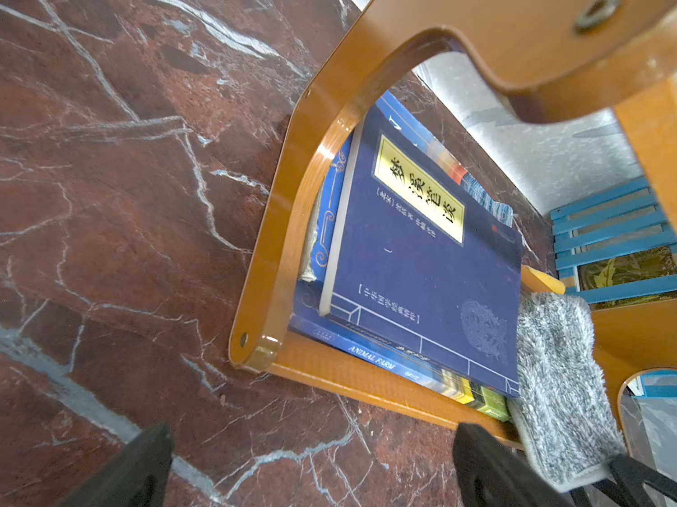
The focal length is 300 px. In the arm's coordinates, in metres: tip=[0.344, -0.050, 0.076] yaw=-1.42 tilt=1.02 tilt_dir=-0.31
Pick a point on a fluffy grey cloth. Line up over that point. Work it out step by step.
Fluffy grey cloth: pixel (562, 413)
Where the gripper would land: (230, 428)
Gap right in the picture ≈ 0.237 m
Gap up in the picture ≈ 0.002 m
Picture right, in the arm's axes = (cos(yaw), sin(yaw)) = (cos(-1.42), sin(-1.42)) = (0.150, -0.989)
Picture up, in the arm's axes = (-sin(yaw), cos(yaw)) = (0.989, 0.150)
Move = gap right × picture right + gap up × picture up = 0.237 × (0.150, -0.989) + 0.002 × (0.989, 0.150) = (0.038, -0.234) m
New position = tip + move = (0.344, -0.050) + (0.038, -0.234) = (0.382, -0.284) m
Length of the move = √(0.038² + (-0.234)²) = 0.237 m
Lined up before moving (within 0.02 m)? 0.237 ≥ 0.02, so no
